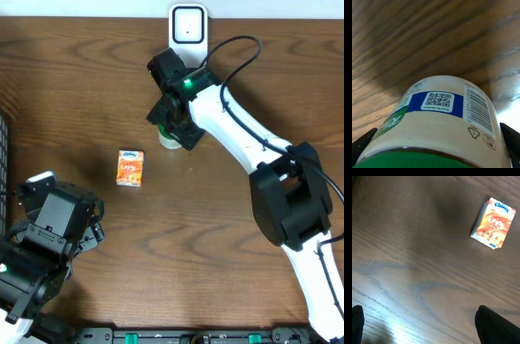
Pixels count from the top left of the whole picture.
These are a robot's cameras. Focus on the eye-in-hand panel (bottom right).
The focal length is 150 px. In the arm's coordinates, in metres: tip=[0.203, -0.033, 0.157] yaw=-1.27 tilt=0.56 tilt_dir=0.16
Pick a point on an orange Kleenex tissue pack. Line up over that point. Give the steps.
Orange Kleenex tissue pack: pixel (493, 223)
Where the gripper would land: (409, 289)
Error right in the picture: about 0.136 m
Error up in the picture: about 0.110 m
Picture right, in the arm's axes = (cos(yaw), sin(yaw)) = (cos(-1.27), sin(-1.27)) = (0.296, -0.955)
Picture up, in the arm's axes = (-sin(yaw), cos(yaw)) = (0.955, 0.296)
Move = error right * picture right + error up * picture up = 0.136 * (0.296, -0.955) + 0.110 * (0.955, 0.296) = (0.145, -0.097) m
New position = tip + move = (0.203, -0.033) + (0.145, -0.097) = (0.348, -0.130) m
Length of the move = sqrt(0.145^2 + (-0.097)^2) = 0.174 m
Lined up before the move (within 0.02 m)? 0.174 >= 0.02, so no
